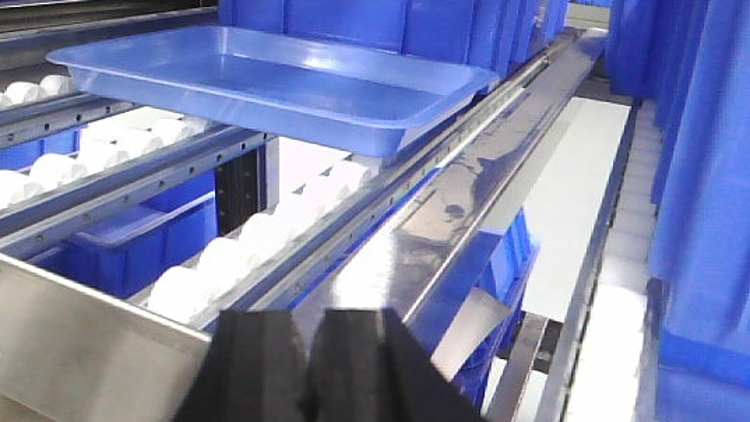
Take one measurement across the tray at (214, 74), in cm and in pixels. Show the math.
Physical size ≈ 32.8 cm
Endpoints: (63, 48), (448, 116)
Apparent size = √((448 - 63)² + (116 - 48)²) = 391 px
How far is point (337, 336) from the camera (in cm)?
10.1
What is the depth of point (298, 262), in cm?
35.0
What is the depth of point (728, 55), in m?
0.26
